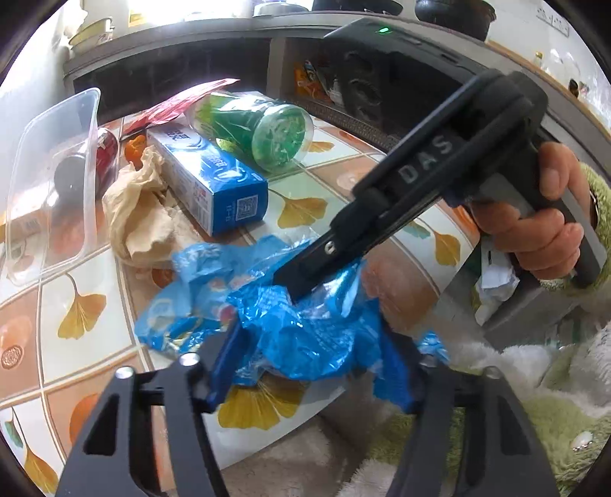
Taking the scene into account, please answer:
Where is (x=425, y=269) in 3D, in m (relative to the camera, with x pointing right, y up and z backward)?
(0.100, -0.010, -0.179)

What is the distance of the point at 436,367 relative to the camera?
0.072 m

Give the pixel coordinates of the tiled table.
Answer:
(76, 268)

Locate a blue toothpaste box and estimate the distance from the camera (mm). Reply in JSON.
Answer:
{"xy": [214, 180], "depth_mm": 154}

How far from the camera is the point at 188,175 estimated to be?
16.2 centimetres

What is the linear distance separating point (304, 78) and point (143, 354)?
4.026 feet

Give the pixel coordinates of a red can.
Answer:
(107,149)

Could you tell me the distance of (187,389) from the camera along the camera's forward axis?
0.201 feet

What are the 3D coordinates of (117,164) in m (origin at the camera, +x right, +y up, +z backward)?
(-0.266, 0.131, -0.235)

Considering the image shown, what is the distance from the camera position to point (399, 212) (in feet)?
0.258

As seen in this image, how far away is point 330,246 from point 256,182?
0.095 m

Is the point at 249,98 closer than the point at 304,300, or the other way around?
the point at 304,300

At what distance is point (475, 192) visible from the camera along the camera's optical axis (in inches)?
2.84

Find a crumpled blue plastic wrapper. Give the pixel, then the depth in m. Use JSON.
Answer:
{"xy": [306, 329], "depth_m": 0.096}

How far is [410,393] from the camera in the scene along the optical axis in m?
0.065

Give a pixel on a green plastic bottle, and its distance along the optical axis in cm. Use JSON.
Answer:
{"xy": [267, 134], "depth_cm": 19.8}

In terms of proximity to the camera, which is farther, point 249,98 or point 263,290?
point 249,98

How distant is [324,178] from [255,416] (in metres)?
0.221

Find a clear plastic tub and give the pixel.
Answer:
[54, 172]

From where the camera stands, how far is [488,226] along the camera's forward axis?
74mm

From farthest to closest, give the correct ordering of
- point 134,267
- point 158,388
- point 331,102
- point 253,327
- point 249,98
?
point 331,102 → point 249,98 → point 134,267 → point 253,327 → point 158,388

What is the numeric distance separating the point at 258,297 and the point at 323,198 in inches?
5.39

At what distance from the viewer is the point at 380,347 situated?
0.100 metres
